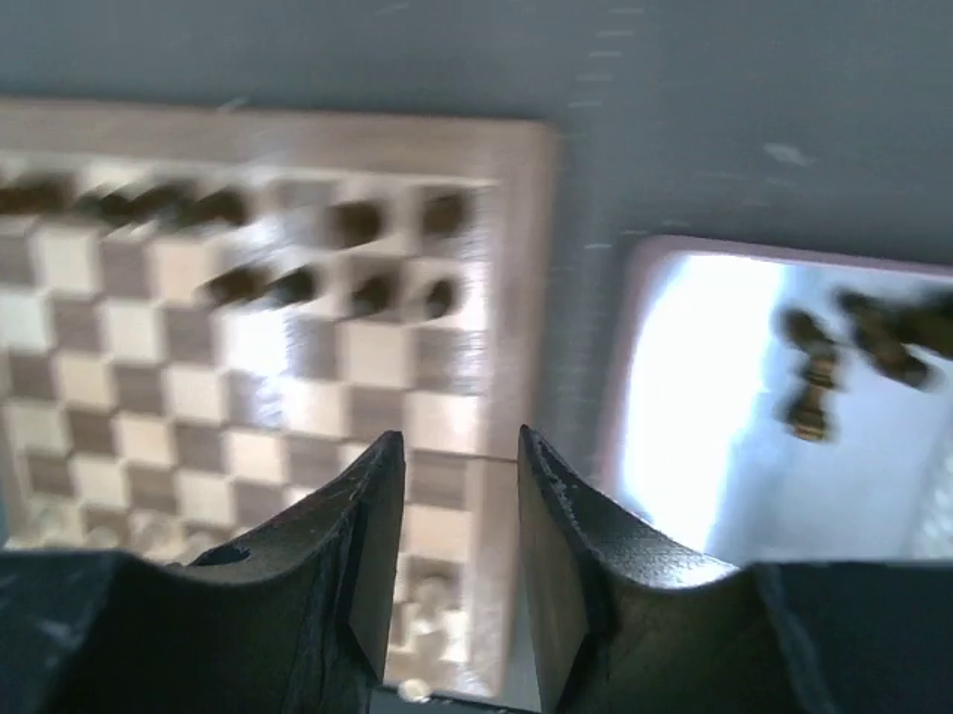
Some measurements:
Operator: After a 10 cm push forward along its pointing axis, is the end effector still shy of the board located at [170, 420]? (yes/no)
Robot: No
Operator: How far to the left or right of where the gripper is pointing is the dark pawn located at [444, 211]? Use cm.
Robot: 0.9 left
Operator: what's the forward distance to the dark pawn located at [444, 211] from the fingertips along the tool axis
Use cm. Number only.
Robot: 11.8
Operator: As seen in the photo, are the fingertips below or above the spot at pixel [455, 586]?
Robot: Above
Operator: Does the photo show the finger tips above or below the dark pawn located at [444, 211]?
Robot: Below
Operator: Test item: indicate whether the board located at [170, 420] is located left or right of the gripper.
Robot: left
